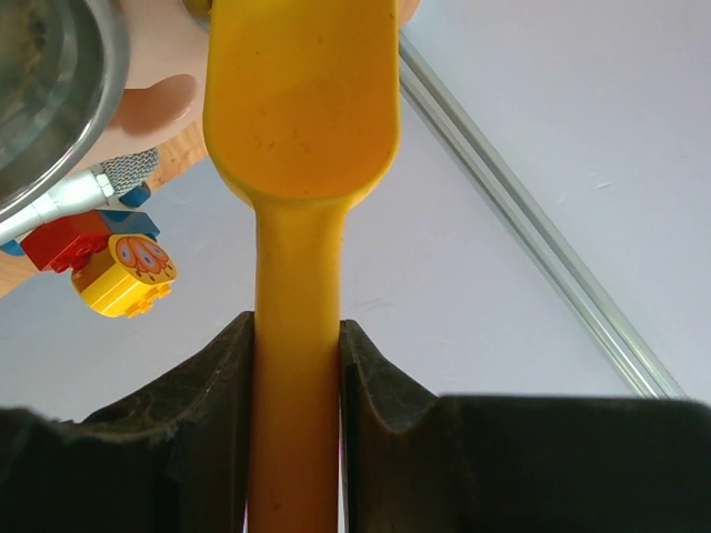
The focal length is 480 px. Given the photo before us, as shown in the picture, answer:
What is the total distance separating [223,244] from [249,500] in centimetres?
38.4

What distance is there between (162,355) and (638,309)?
0.482 meters

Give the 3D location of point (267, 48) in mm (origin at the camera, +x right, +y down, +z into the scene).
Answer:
(-23, -58, 123)

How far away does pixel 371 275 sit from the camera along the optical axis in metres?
0.506

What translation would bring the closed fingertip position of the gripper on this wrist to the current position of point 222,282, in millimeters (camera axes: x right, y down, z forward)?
(-115, -1, 319)

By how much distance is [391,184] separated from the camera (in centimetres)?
52.3

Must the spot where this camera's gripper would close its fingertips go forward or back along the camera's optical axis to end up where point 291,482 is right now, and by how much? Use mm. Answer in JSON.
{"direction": "back", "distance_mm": 37}

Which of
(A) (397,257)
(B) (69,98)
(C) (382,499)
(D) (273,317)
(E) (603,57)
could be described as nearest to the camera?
(C) (382,499)

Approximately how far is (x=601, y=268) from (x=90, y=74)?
0.509 m

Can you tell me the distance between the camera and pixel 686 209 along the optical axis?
39.5cm

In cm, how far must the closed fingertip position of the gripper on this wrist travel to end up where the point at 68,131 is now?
10.1

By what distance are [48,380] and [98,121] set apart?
368 mm

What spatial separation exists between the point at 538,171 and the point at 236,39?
42.8 centimetres

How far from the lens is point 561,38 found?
37.8cm

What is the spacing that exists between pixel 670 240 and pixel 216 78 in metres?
0.432

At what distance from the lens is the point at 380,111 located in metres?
0.125

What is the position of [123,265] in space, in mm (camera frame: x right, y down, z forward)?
(-130, 0, 257)

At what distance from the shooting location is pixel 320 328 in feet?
0.392

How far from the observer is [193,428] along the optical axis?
68mm

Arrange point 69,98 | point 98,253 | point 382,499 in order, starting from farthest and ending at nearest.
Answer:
point 98,253, point 69,98, point 382,499

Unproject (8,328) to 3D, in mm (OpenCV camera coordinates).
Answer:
(-323, 57, 415)

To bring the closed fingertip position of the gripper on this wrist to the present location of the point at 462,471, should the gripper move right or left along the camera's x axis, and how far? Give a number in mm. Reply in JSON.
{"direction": "right", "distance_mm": 26}

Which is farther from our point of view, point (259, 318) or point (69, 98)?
point (69, 98)

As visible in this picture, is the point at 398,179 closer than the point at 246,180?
No

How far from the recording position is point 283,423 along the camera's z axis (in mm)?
113

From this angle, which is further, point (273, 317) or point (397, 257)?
point (397, 257)

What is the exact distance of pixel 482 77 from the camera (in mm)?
468
